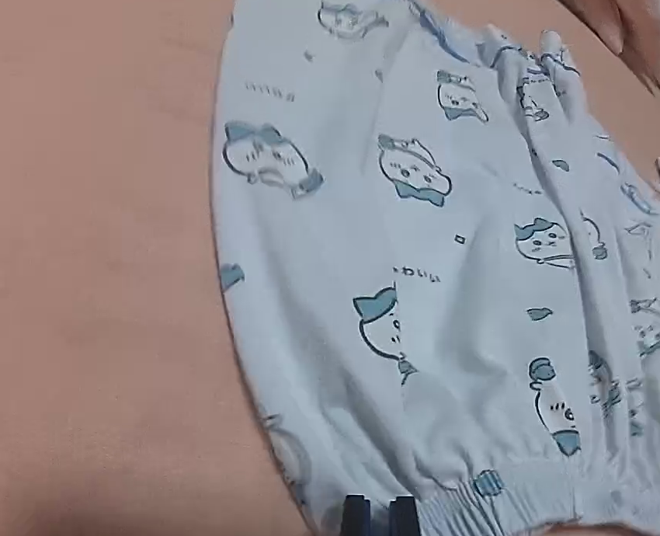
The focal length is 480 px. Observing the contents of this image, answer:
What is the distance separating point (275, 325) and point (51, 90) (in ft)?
0.411

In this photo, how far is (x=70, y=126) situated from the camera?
0.147 m

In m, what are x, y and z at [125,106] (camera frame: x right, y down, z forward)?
(-0.076, -0.063, 0.161)

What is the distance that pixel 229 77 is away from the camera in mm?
184

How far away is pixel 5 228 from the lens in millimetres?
122

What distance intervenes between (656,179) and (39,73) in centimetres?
52.2

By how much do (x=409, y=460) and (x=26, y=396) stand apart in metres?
0.112

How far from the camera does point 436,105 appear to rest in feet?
0.760

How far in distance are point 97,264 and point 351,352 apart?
0.082 meters

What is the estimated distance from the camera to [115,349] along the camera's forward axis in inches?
4.80

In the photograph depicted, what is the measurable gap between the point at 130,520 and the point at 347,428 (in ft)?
0.224

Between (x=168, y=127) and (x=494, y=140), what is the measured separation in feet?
0.530

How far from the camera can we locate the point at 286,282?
0.149 meters

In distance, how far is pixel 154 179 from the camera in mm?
152

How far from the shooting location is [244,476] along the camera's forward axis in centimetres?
12.1

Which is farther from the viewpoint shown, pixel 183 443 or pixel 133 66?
pixel 133 66

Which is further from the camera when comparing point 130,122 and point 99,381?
point 130,122

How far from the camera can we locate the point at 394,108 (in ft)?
0.705

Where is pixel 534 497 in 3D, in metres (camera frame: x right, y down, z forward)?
(0.073, 0.080, 0.146)

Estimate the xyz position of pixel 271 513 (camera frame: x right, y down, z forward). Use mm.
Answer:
(-17, 66, 119)

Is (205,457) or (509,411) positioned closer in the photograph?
(205,457)
